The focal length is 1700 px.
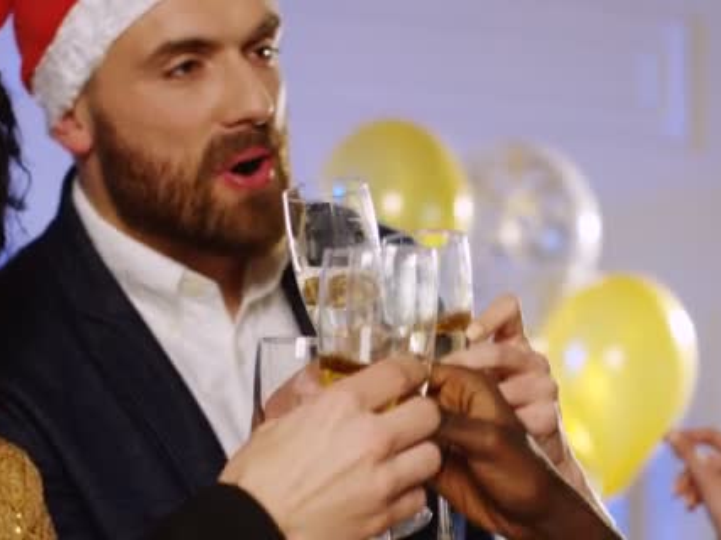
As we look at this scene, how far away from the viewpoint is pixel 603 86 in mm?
4884

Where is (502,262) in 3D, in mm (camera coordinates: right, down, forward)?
(366, -20, 4370)

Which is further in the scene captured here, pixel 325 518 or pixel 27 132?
pixel 27 132

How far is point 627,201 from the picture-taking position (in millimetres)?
4981

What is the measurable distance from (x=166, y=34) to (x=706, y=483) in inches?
38.2

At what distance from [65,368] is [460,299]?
1.86 feet

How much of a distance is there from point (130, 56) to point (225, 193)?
0.80ft

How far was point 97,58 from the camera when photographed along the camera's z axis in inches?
92.3

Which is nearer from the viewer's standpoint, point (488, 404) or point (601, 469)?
point (488, 404)

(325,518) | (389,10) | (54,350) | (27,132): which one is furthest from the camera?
(389,10)

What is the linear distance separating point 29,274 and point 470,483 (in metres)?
0.87

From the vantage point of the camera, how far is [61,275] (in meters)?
2.20

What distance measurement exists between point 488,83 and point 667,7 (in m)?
0.69

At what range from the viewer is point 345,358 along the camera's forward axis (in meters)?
1.51

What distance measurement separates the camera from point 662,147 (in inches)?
197

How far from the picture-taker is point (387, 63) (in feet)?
14.8

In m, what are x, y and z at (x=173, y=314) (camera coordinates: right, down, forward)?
(-0.25, 0.06, 2.28)

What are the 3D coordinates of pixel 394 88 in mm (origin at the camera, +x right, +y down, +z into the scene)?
(90, -484, 4523)

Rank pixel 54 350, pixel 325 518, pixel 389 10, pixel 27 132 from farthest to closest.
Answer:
pixel 389 10 > pixel 27 132 > pixel 54 350 > pixel 325 518

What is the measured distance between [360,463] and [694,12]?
3861mm

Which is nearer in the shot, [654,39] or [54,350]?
[54,350]

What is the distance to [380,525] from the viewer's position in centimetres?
146

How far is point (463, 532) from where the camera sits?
2.09m
